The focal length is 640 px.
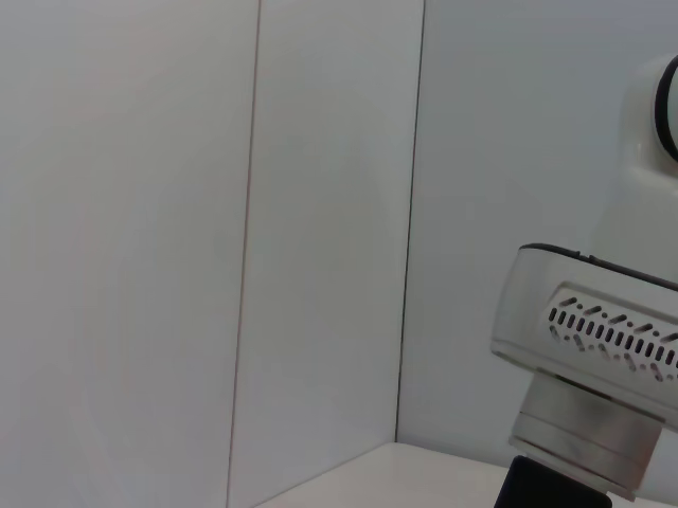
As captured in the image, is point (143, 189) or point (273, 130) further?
point (273, 130)

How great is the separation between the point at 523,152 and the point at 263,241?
0.457 meters

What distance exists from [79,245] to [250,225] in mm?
206

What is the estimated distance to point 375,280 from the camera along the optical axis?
899mm

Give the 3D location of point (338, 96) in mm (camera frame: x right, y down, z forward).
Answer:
(8, -197, 792)

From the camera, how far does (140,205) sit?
1.688 ft

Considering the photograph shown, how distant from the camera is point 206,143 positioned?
58.2 centimetres

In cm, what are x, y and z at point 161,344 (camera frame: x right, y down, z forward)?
(-14.3, 7.3, 54.2)

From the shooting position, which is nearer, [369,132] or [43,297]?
[43,297]

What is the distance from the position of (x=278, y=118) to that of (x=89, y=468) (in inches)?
15.11

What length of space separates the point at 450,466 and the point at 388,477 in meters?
0.116

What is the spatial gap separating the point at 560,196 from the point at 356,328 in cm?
34.2

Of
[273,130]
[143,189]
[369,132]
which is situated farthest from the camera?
[369,132]

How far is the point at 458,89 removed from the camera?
98.0cm

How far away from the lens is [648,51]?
0.872 meters

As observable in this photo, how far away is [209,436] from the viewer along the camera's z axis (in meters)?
0.602

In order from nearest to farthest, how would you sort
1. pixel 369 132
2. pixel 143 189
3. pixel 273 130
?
pixel 143 189
pixel 273 130
pixel 369 132

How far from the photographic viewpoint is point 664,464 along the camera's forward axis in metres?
0.823

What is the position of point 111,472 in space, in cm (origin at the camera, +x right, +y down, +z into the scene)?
(-16.9, 16.6, 50.0)

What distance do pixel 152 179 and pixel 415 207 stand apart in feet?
1.782

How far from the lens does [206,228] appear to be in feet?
1.919

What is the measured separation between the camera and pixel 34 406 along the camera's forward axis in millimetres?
438

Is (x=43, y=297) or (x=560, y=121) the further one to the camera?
(x=560, y=121)
